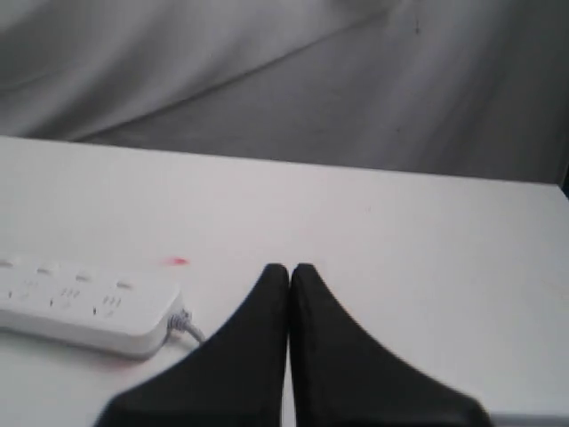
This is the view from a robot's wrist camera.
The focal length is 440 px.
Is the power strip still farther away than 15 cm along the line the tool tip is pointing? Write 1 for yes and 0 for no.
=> 1
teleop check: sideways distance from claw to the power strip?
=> 18.3 cm left
